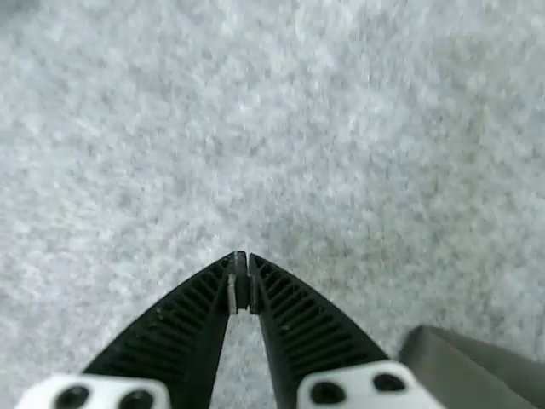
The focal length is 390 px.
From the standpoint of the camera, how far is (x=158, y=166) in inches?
5.66

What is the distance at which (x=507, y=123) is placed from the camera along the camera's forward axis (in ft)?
0.50

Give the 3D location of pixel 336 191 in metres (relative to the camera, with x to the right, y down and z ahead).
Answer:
(0.029, -0.003, 0.151)

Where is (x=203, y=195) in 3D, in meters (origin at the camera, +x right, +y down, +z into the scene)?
(-0.022, -0.002, 0.147)

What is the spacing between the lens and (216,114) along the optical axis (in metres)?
0.14

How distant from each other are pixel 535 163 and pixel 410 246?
61 mm

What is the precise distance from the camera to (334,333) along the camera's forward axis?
0.09 metres

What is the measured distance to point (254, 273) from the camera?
11.6 centimetres

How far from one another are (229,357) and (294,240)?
0.181 feet

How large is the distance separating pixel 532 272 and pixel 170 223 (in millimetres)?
153

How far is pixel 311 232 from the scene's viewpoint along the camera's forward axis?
0.503ft

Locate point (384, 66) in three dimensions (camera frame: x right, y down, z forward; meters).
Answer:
(0.046, -0.050, 0.145)

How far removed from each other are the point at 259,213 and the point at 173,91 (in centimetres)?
5.5

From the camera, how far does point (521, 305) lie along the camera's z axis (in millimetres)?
168

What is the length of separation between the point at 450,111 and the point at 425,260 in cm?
6.0

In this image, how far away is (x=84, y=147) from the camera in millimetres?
141

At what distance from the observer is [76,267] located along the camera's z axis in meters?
0.15

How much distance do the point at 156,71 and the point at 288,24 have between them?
5.0cm
